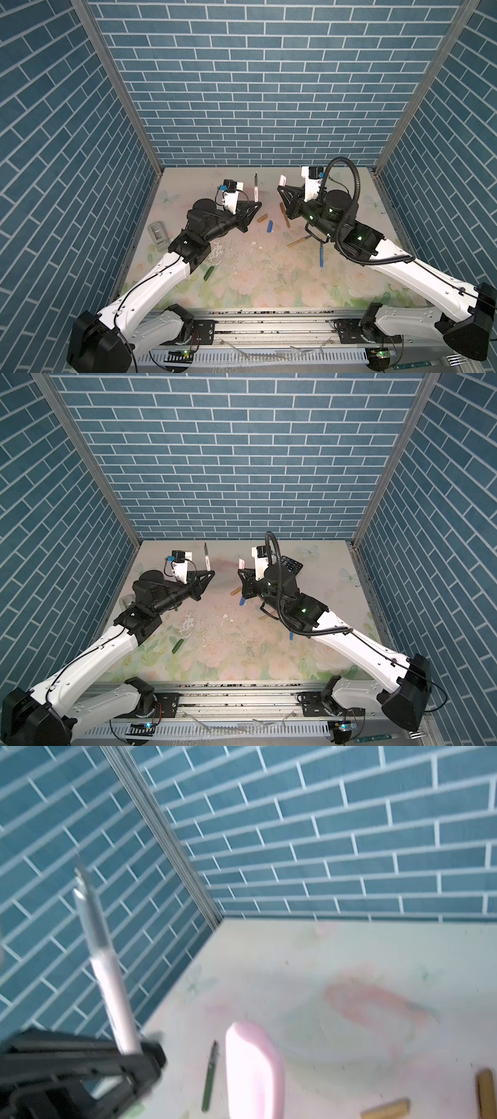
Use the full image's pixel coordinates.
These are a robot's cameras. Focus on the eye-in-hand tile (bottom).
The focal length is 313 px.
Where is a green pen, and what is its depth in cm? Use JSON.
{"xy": [209, 1083], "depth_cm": 53.1}
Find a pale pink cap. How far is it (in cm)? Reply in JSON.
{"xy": [254, 1092], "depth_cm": 7.9}
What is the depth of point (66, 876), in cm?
60.9
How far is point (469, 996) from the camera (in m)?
0.443
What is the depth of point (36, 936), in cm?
57.9
